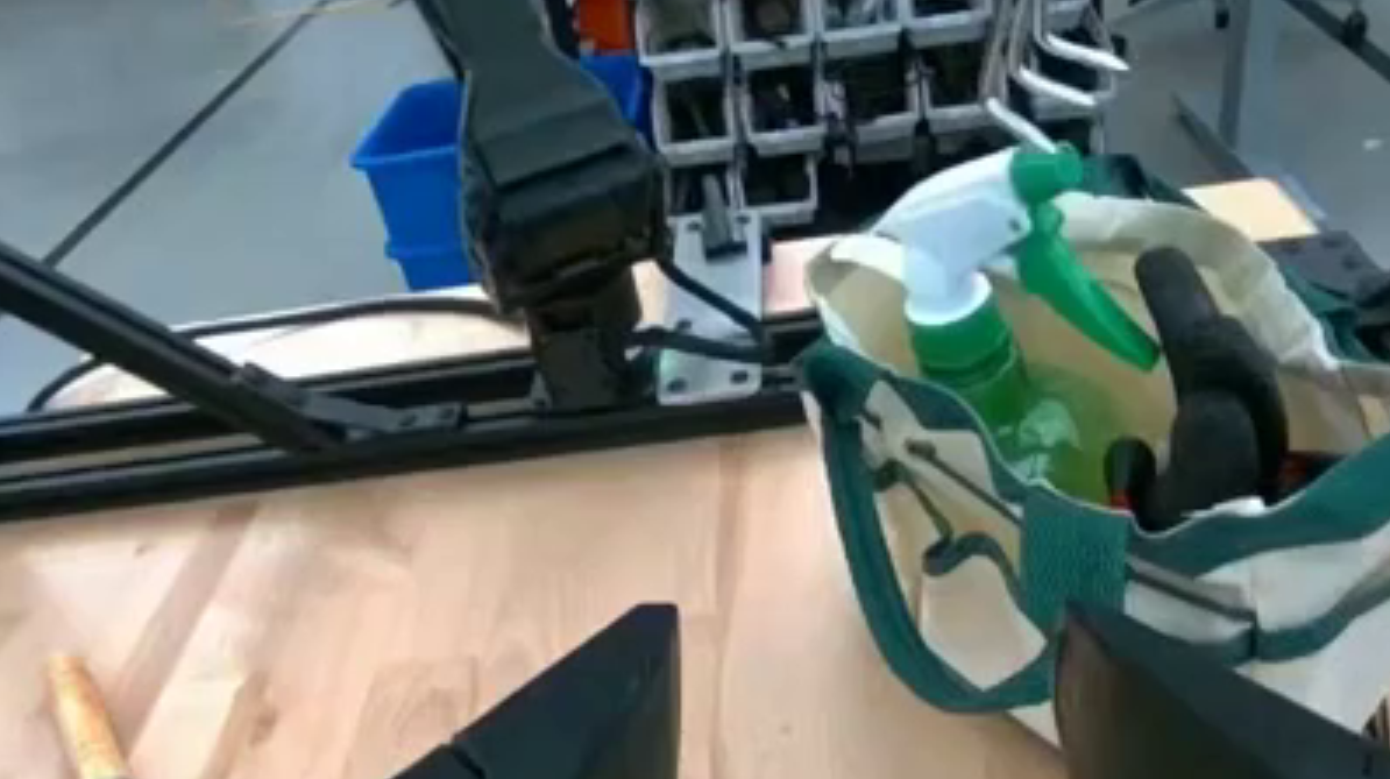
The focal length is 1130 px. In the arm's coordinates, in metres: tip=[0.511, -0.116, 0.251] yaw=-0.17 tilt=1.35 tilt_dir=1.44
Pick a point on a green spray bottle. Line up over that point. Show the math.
Green spray bottle: pixel (976, 344)
Going straight down, the gripper lands: below the image
Gap right in the image ≈ 0.043 m
Gap up in the image ≈ 0.234 m
Image right, in the arm's axes = (cos(yaw), sin(yaw)) = (cos(-0.17), sin(-0.17)) = (0.986, -0.169)
Image up, in the arm's axes = (-sin(yaw), cos(yaw)) = (0.169, 0.986)
Move = gap right × image right + gap up × image up = 0.043 × (0.986, -0.169) + 0.234 × (0.169, 0.986) = (0.082, 0.223) m
New position = tip + move = (0.511, -0.116) + (0.082, 0.223) = (0.593, 0.107) m
Length of the move = √(0.082² + 0.223²) = 0.238 m
Lined up before moving (within 0.02 m)? 0.238 ≥ 0.02, so no
